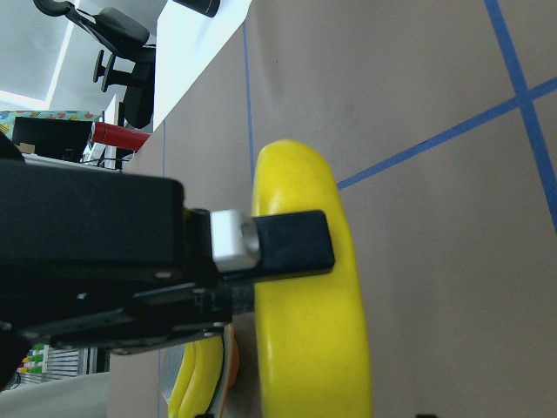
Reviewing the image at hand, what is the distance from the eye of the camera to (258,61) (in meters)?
0.683

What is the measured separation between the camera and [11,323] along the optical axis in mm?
127

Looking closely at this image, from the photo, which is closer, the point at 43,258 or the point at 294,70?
the point at 43,258

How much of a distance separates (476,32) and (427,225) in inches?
7.18

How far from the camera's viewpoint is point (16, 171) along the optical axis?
0.320 feet

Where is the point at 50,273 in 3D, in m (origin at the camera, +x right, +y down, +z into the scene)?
(-0.056, 0.016, 0.099)

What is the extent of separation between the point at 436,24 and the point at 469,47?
5.1 cm

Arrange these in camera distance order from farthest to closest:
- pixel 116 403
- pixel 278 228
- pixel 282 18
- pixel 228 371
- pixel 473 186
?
pixel 116 403 > pixel 282 18 > pixel 228 371 > pixel 473 186 > pixel 278 228

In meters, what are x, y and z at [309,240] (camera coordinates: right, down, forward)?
(0.010, 0.011, 0.133)

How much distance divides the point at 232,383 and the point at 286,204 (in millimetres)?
522

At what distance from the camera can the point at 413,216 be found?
39.6 centimetres

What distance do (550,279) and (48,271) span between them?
324 mm

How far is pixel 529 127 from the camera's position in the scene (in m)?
0.318

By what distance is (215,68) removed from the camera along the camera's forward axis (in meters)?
0.828

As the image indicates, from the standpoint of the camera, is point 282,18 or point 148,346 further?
point 282,18

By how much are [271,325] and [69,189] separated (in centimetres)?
7.5

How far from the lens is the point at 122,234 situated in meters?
0.101

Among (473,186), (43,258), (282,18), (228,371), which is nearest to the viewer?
(43,258)

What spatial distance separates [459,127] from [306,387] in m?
0.316

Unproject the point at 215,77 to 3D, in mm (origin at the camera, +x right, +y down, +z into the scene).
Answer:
(-130, -265, 822)

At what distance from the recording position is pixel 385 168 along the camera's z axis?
43.3 cm

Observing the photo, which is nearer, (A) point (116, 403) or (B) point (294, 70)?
(B) point (294, 70)

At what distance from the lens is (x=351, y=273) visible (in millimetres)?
137
